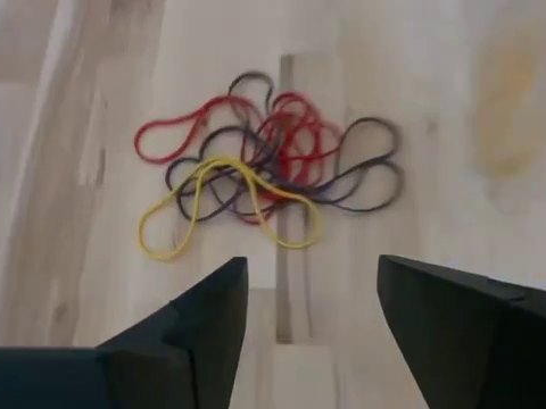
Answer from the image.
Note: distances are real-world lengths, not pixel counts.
Please compute the straight-line distance between point (461, 268) and point (57, 207).
25.5 cm
Which is the far one, point (407, 78) or point (461, 268)?
Point (407, 78)
Point (57, 207) — depth?
24.0 cm
